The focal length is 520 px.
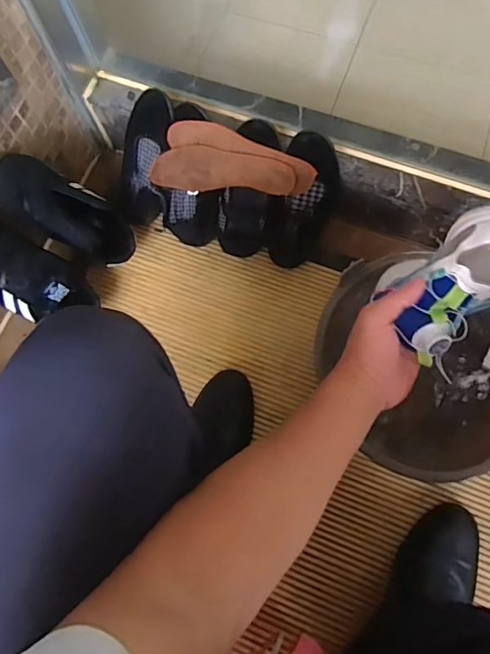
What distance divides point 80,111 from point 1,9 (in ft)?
0.854

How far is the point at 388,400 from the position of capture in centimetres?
52.9

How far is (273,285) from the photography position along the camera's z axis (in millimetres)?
893

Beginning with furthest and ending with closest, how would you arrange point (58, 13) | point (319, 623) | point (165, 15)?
point (165, 15)
point (319, 623)
point (58, 13)

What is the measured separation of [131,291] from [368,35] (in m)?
0.737

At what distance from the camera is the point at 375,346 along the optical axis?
508mm

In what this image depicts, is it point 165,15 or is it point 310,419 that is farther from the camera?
point 165,15

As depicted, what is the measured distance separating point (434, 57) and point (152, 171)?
653 millimetres

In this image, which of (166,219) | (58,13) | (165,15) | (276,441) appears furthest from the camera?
(165,15)

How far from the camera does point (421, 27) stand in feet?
3.381

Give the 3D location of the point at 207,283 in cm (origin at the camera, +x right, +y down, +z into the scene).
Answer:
(-6.6, -8.2, 91.6)

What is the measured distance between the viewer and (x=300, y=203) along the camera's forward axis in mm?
817

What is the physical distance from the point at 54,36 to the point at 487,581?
1001 mm

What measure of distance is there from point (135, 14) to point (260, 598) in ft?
3.518

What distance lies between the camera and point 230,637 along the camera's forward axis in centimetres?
41.0

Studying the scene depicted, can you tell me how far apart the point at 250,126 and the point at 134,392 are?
0.510 metres

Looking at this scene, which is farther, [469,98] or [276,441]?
[469,98]

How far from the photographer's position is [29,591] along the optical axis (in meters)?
0.398

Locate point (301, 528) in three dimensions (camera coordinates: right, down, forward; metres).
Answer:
(0.046, 0.156, 0.455)

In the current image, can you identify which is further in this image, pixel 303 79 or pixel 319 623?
pixel 303 79

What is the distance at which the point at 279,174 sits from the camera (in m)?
0.785

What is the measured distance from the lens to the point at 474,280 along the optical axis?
500mm

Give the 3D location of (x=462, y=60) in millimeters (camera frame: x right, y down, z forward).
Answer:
(451, -553, 999)
